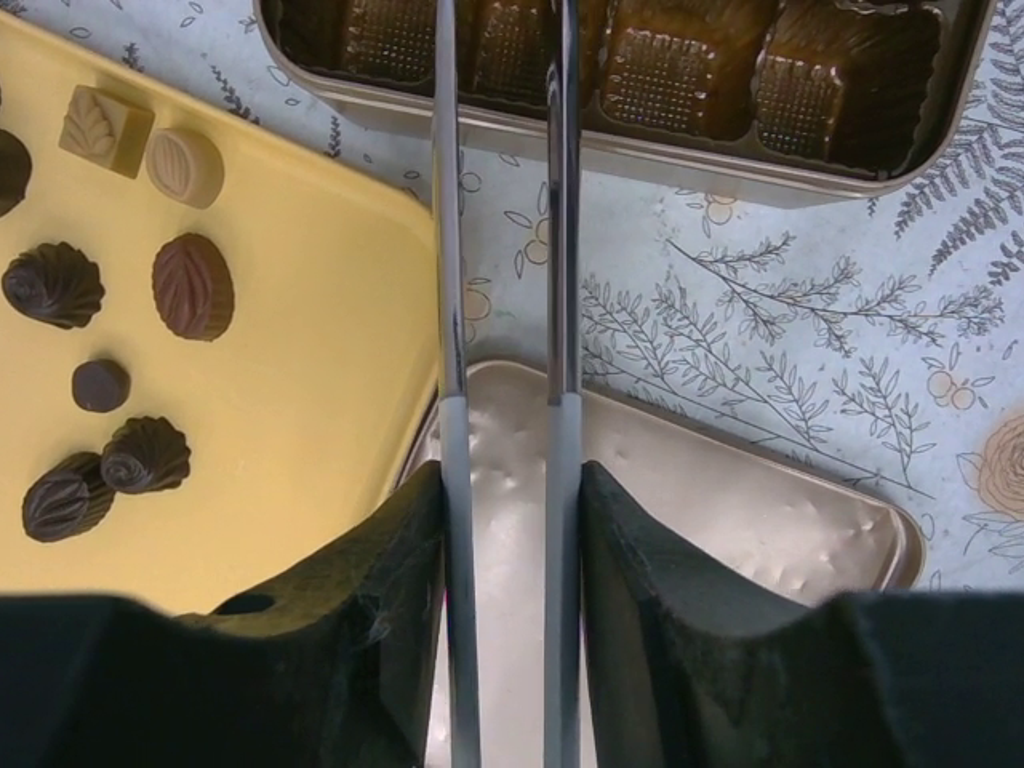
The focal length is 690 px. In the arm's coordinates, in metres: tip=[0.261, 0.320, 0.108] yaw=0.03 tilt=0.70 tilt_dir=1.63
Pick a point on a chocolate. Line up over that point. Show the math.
Chocolate: at (48, 284)
Where the gripper would land: (522, 394)
Error right in the picture ~ -0.157 m
Error up in the picture ~ 0.042 m
Picture right, in the arm's axes = (cos(yaw), sin(yaw)) = (cos(0.03), sin(0.03)) = (1.000, 0.030)
Picture up, in the arm's axes = (-sin(yaw), cos(yaw)) = (-0.030, 1.000)
Move = error right * picture right + error up * picture up = -0.157 * (1.000, 0.030) + 0.042 * (-0.030, 1.000) = (-0.158, 0.037) m
New position = tip + move = (0.261, 0.320) + (-0.158, 0.037) = (0.103, 0.357) m
Distance to move = sqrt((-0.158)**2 + 0.037**2) = 0.162 m
Lined up already (within 0.02 m)? 0.162 >= 0.02, so no
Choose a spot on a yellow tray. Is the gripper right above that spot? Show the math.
Yellow tray: at (295, 399)
Where the gripper would land: (522, 394)
Error right in the picture ~ -0.082 m
Error up in the picture ~ -0.001 m
Picture right, in the arm's axes = (cos(yaw), sin(yaw)) = (cos(0.03), sin(0.03)) = (1.000, 0.030)
Picture up, in the arm's axes = (-sin(yaw), cos(yaw)) = (-0.030, 1.000)
Move = error right * picture right + error up * picture up = -0.082 * (1.000, 0.030) + (-0.001) * (-0.030, 1.000) = (-0.082, -0.003) m
New position = tip + move = (0.261, 0.320) + (-0.082, -0.003) = (0.179, 0.317) m
Distance to move = sqrt((-0.082)**2 + (-0.003)**2) = 0.082 m
Lined up (within 0.02 m)? 0.082 >= 0.02, so no
